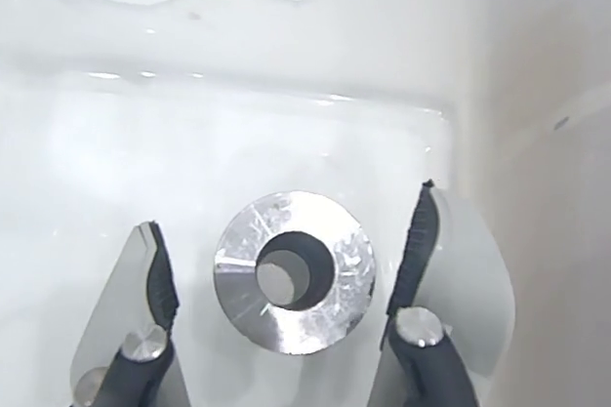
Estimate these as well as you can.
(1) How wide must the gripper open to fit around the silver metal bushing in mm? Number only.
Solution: 38
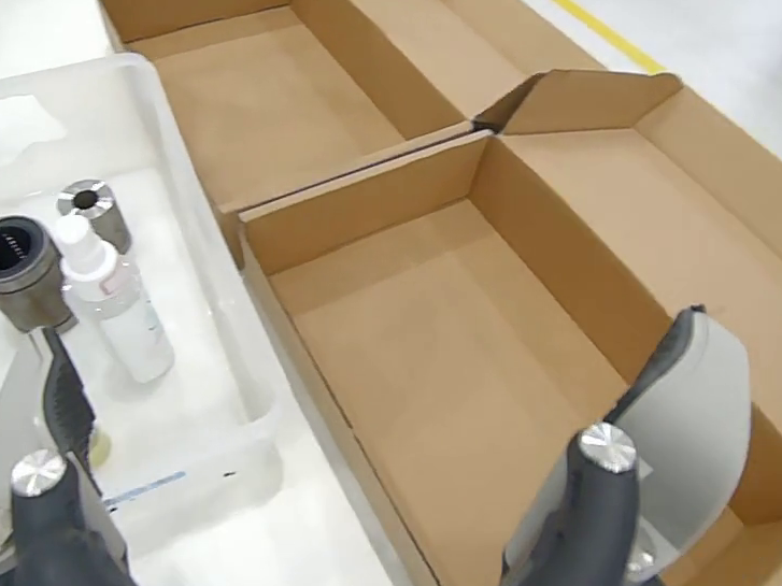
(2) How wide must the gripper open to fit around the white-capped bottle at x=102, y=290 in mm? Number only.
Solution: 36
